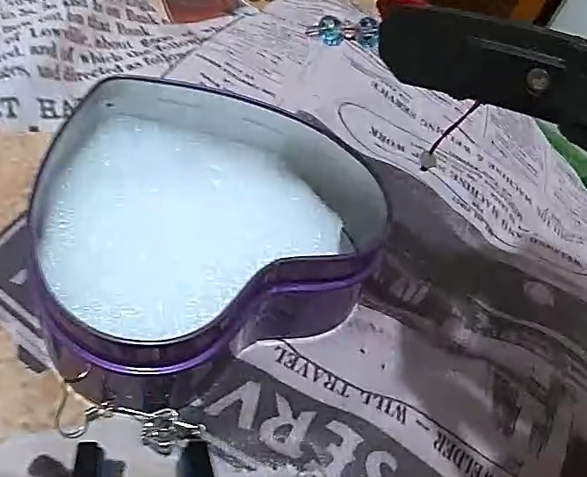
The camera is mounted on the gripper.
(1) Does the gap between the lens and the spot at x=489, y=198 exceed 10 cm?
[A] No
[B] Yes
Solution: B
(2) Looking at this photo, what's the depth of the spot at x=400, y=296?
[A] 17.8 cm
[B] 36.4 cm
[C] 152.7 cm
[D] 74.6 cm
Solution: A
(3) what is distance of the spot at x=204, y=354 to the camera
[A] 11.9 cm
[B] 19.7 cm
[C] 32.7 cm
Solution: A
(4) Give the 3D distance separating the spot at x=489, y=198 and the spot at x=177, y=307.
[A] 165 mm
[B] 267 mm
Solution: A
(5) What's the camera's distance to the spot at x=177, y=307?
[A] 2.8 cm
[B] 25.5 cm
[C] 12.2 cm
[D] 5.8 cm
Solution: C
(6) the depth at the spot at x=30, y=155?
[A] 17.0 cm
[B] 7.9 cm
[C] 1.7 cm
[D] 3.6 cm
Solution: A
